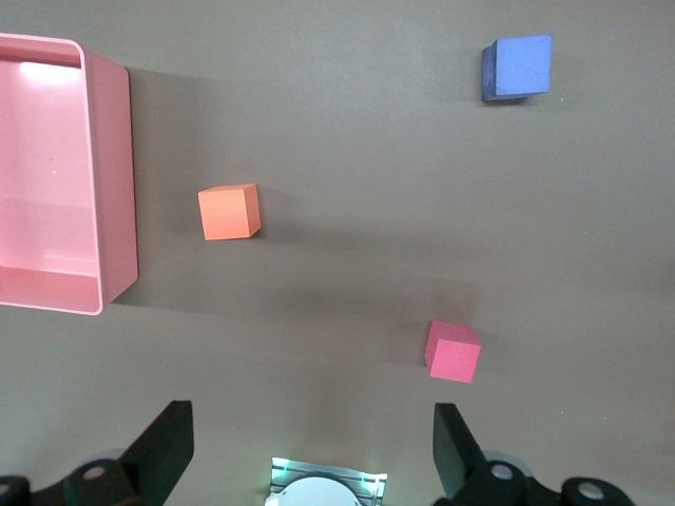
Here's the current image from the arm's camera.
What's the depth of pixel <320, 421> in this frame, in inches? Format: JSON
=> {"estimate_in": 26.1}
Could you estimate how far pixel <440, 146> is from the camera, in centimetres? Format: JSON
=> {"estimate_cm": 53.3}
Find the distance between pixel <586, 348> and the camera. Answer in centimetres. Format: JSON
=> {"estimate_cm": 59.8}
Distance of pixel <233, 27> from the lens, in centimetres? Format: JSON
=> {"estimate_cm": 51.0}
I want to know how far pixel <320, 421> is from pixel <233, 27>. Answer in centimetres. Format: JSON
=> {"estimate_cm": 58.4}
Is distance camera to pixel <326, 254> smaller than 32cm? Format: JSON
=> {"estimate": false}
